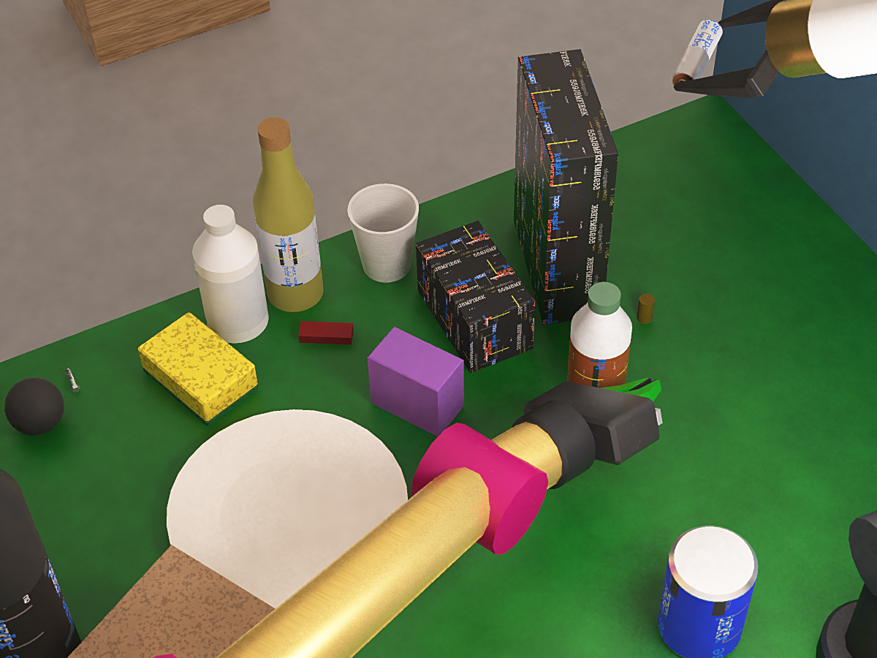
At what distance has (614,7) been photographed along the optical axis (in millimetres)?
2954

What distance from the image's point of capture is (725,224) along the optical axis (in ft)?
5.500

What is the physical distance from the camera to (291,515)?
143.3cm

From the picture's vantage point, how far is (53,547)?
1.420 m

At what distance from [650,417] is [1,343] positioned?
1.397 meters

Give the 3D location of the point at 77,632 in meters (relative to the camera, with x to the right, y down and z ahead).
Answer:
(-0.316, 0.266, 1.335)

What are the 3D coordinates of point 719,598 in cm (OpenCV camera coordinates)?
(23.0, 22.0, 124.9)

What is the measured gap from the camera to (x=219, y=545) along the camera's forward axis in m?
1.410

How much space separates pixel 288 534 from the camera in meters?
1.420

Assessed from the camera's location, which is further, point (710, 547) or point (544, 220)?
point (544, 220)

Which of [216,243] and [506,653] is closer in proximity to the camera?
[506,653]

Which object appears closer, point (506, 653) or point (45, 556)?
point (45, 556)

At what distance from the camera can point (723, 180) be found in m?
1.721

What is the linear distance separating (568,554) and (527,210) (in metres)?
0.377

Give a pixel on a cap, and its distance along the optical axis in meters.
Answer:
(645, 308), 1.567 meters

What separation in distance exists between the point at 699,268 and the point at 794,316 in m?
0.115

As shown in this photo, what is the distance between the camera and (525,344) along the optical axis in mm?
1554

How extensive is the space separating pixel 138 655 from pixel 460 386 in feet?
1.360

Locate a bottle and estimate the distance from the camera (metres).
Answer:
(229, 277), 1.503 metres
